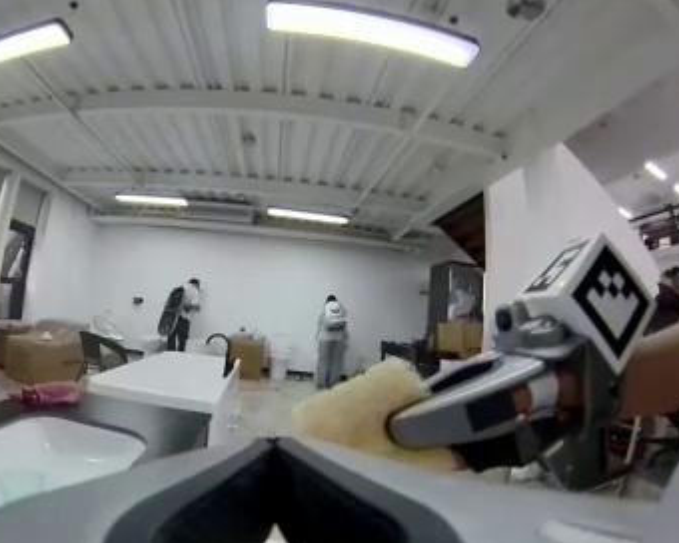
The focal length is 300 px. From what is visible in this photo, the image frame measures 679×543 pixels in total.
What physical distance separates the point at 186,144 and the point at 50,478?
351.7 cm

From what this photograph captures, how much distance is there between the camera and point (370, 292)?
16.949 feet

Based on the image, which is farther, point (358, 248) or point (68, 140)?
point (358, 248)

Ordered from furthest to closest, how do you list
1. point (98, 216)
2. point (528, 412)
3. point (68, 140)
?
point (98, 216) > point (68, 140) > point (528, 412)

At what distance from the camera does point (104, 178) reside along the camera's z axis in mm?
3371

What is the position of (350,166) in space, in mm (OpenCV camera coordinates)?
(154, -1245, 3569)

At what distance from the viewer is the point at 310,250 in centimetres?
500.2

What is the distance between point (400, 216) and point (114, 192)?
4.535m

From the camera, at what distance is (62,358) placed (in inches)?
87.74

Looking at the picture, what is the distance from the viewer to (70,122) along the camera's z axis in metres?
2.271

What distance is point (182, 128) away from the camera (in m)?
2.715

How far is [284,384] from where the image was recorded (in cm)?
429.5

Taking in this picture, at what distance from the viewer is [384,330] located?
16.894ft

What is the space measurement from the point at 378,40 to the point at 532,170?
5.560 feet

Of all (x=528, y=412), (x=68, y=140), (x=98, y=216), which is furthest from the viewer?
(x=98, y=216)

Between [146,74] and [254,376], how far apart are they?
13.590 feet

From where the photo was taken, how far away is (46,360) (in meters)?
2.027

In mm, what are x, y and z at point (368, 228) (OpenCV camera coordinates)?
(490, -717, 5129)

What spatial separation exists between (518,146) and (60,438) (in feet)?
11.091

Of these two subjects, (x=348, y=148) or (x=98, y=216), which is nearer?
(x=348, y=148)

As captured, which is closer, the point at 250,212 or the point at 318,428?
the point at 318,428

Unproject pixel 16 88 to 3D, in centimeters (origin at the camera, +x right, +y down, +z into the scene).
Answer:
(-285.1, -184.8, 157.8)

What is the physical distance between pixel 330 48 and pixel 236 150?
1767 mm
